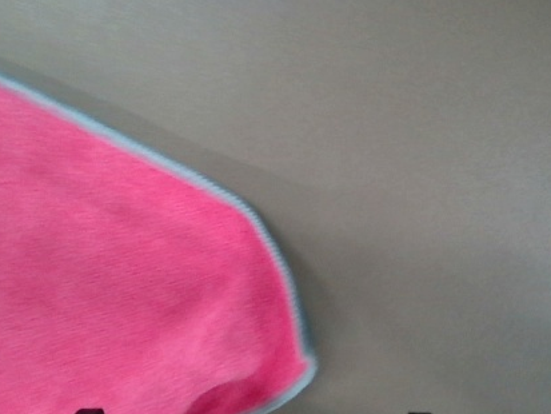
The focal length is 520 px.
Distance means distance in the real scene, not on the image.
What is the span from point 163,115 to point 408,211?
111 mm

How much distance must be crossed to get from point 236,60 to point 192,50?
18 mm

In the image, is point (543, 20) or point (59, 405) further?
point (59, 405)

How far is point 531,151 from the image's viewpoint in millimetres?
216

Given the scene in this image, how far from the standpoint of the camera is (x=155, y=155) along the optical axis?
217mm

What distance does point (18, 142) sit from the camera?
0.714 ft

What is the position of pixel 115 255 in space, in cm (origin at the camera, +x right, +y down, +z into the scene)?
(-6.8, 2.1, 22.2)

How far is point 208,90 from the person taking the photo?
8.55 inches

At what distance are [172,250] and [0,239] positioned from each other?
7.4 centimetres

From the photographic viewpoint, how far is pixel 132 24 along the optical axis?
0.215 m

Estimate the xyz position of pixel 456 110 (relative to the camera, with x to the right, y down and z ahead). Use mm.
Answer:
(76, -40, 215)

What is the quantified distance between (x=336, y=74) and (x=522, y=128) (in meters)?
0.082

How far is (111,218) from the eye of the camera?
220 mm

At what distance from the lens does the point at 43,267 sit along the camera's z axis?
0.223 meters

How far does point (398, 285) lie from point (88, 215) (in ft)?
0.446

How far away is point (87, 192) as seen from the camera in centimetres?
21.9

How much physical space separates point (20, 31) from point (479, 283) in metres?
0.220

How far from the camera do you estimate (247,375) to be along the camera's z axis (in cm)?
22.2

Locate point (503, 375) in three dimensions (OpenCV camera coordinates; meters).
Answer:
(0.104, 0.077, 0.226)
